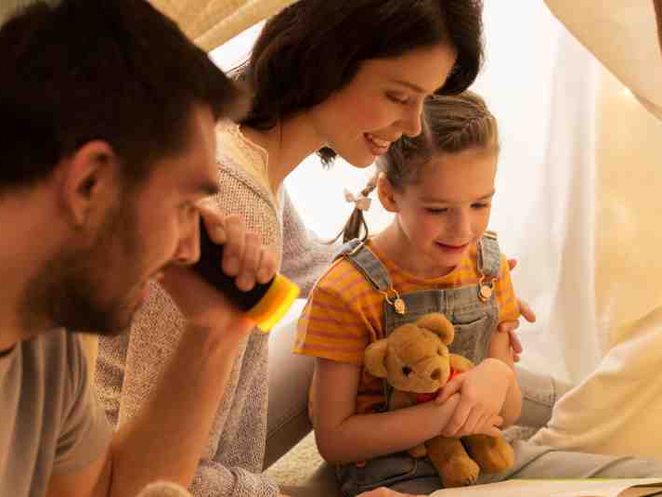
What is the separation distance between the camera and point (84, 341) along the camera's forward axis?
136cm

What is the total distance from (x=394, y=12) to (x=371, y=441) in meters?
0.55

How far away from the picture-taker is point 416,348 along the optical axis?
172 cm

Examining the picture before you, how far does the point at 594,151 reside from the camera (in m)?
2.34

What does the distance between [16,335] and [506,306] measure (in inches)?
43.3

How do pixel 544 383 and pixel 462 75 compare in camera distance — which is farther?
pixel 544 383

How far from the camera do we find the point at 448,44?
160 cm

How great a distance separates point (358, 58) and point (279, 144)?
16cm

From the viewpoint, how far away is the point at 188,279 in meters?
1.18

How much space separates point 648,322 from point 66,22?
151 centimetres

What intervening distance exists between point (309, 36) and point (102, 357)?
1.39 feet

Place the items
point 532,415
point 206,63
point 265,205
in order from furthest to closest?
1. point 532,415
2. point 265,205
3. point 206,63

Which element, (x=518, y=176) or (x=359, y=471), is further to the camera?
(x=518, y=176)

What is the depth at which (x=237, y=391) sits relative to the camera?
1552mm

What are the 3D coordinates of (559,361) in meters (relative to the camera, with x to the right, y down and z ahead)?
(0.39, 0.19, 2.42)

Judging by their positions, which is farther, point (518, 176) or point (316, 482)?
point (518, 176)

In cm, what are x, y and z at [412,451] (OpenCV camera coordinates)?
(10, 26, 183)

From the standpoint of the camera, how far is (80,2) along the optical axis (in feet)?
3.11

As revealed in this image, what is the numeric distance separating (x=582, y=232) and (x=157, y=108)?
1.56m

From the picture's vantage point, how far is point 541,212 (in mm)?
2507

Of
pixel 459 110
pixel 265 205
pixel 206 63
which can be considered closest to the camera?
pixel 206 63

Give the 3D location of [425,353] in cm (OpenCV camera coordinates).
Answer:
(11, 13, 172)

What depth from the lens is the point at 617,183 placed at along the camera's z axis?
2.31 metres
